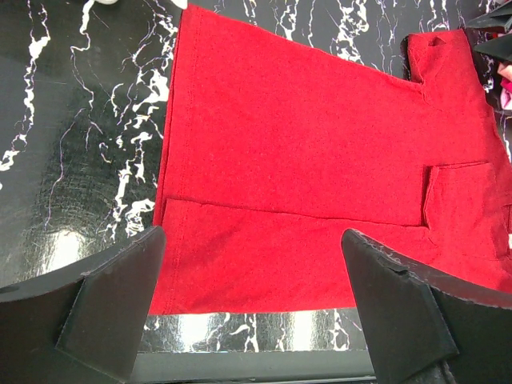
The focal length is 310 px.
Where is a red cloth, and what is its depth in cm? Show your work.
Position in the image: (296, 144)
Edge pixels: (331, 56), (331, 306)
Size in the image = 306 − 56 = 250 px
Real size ≈ 35.9 cm
Depth = focal length × real size ÷ size in the image = 310 × 35.9 ÷ 250 = 44.5 cm
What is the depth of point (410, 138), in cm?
50.6
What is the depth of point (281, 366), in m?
0.375
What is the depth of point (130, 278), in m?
0.108
